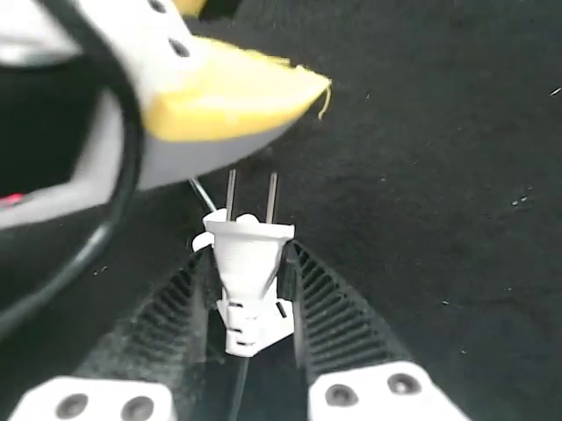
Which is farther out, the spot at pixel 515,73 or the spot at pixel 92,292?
The spot at pixel 515,73 is farther.

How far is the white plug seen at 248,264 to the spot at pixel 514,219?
About 0.136 meters.

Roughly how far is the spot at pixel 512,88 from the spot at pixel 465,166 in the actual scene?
Roughly 0.052 meters in a straight line.

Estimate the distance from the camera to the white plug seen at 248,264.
About 0.124 meters from the camera.

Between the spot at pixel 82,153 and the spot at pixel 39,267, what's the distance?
About 0.120 meters.

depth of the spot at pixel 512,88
Roughly 0.203 meters from the viewpoint.

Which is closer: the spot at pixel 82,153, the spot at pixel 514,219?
Pretty sure it's the spot at pixel 82,153.

